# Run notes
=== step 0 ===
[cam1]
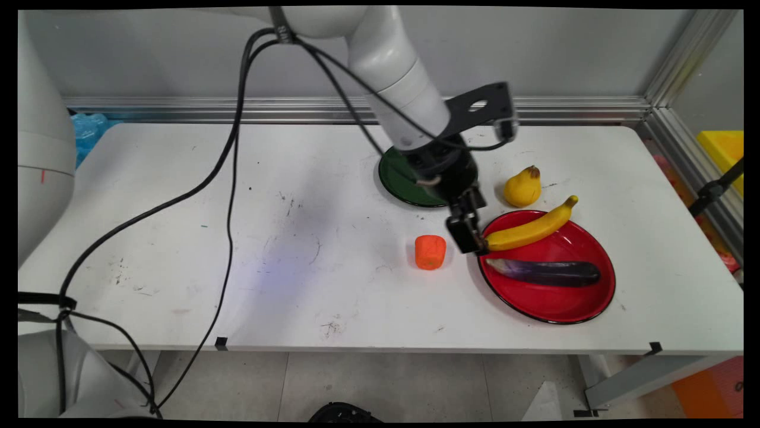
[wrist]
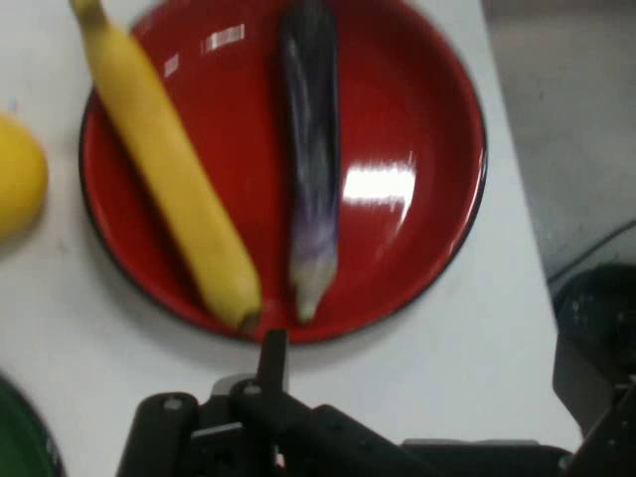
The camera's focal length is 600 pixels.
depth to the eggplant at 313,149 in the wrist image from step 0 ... 36.4 centimeters
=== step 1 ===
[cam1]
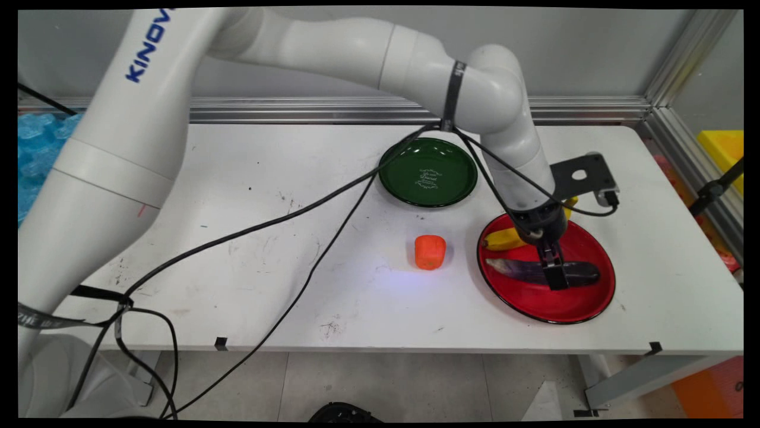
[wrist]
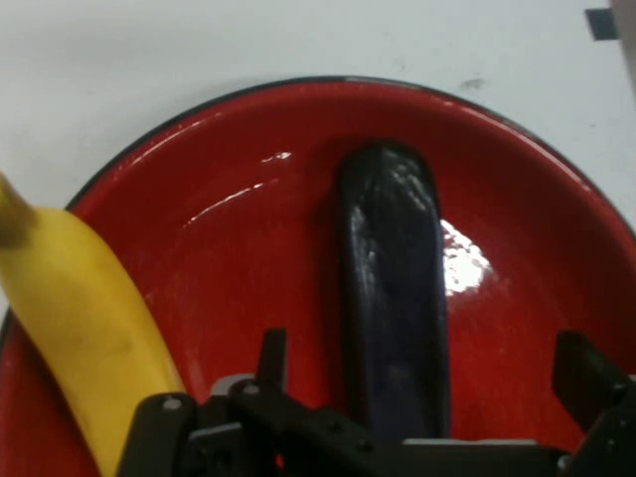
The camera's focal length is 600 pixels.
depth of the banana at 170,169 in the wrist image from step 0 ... 34.0 centimeters
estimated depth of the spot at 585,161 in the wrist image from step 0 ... 104.0 centimeters
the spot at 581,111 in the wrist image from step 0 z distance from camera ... 106.5 centimeters
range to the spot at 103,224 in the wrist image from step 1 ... 22.8 centimeters
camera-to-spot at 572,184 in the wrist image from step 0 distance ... 102.8 centimeters
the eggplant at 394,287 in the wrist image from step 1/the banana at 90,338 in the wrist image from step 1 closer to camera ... the banana
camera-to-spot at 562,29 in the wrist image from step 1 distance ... 29.4 centimeters
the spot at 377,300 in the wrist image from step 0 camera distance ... 34.6 centimeters
